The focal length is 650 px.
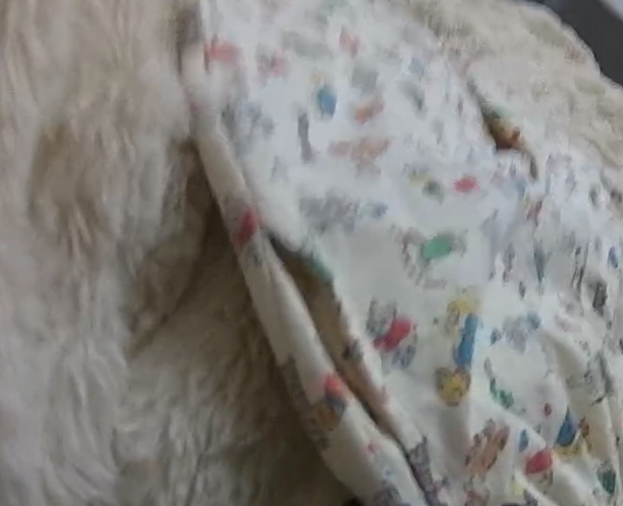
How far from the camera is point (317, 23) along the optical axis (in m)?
0.303

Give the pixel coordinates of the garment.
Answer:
(481,286)

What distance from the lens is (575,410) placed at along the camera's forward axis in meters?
0.275

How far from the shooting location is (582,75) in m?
1.243

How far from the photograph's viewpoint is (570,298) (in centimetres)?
33.3
